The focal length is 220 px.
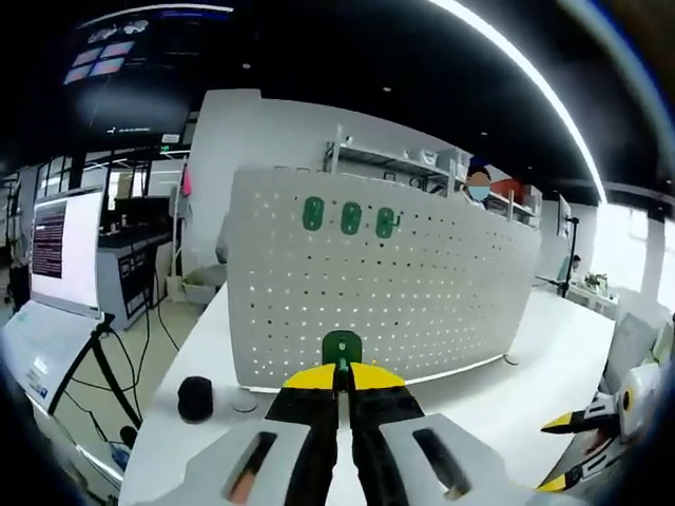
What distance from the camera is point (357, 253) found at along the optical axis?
0.32 meters

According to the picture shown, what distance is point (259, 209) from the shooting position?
0.911 feet

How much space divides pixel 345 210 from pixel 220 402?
1.240ft

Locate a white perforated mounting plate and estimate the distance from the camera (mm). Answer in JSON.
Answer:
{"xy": [422, 295], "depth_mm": 359}

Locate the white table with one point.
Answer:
[506, 411]

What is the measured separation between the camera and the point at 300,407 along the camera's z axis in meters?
0.07

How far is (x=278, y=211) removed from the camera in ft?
0.93

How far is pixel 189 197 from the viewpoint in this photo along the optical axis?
2066 mm

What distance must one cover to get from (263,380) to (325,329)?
151 mm

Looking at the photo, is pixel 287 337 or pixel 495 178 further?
pixel 495 178

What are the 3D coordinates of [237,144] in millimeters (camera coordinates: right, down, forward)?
(-1220, -1383, 2229)

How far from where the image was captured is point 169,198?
7.475 feet

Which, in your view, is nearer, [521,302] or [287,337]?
[287,337]

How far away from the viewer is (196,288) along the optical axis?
1996mm

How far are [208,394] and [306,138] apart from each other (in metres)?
2.81

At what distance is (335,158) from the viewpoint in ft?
6.80

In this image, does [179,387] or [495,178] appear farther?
[495,178]

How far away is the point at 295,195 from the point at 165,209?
10.138ft

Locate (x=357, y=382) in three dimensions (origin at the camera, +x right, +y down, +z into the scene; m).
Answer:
(0.007, 0.051, 0.083)

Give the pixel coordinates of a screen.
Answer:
(63, 248)
